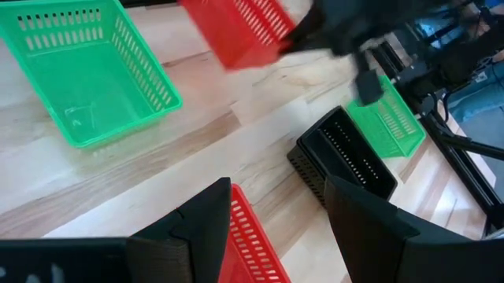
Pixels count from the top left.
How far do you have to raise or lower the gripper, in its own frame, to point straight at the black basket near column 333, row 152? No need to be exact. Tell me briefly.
It's 11 centimeters down in the gripper's frame.
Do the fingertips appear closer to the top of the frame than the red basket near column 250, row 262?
Yes.
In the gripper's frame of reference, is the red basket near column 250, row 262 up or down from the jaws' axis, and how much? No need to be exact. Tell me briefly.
18 centimeters down relative to the gripper axis.
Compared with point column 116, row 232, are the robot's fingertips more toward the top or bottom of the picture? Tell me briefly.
The robot's fingertips are nearer the top of the picture than point column 116, row 232.
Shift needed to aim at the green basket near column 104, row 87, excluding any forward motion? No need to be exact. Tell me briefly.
Adjust 19 centimeters left and 2 centimeters up.
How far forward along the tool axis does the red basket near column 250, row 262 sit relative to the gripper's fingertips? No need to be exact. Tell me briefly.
About 14 centimeters, forward only.
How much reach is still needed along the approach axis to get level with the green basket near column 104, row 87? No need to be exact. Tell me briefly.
21 centimeters along the approach axis.
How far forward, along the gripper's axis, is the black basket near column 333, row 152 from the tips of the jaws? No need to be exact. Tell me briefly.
That'd be 31 centimeters.
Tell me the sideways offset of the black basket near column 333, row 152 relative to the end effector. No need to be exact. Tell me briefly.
Something like 12 centimeters right.
